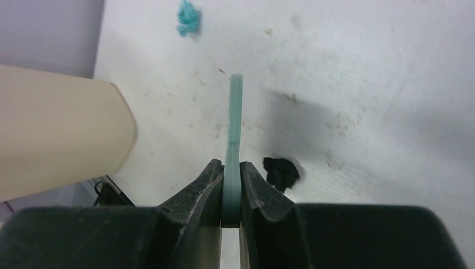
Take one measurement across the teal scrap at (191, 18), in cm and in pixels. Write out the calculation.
Real size ≈ 3.7 cm
Opposite edges: (177, 18), (200, 18)
Apparent size = 200 - 177 = 23 px
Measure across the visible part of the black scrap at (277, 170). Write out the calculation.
Real size ≈ 5.4 cm
Opposite edges: (263, 158), (293, 184)
Apparent size = sqrt((293 - 263)^2 + (184 - 158)^2) = 40 px
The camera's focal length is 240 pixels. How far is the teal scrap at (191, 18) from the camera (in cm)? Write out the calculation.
Distance from the camera = focal length * real size / apparent size = 240 * 3.7 / 23 = 38.6 cm
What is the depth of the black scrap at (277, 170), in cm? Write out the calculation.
Distance from the camera = focal length * real size / apparent size = 240 * 5.4 / 40 = 32.4 cm
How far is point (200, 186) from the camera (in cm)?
9.5
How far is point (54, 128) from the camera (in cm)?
39.2
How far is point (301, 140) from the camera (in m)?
0.308
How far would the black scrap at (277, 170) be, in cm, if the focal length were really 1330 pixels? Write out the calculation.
Distance from the camera = focal length * real size / apparent size = 1330 * 5.4 / 40 = 179.6 cm
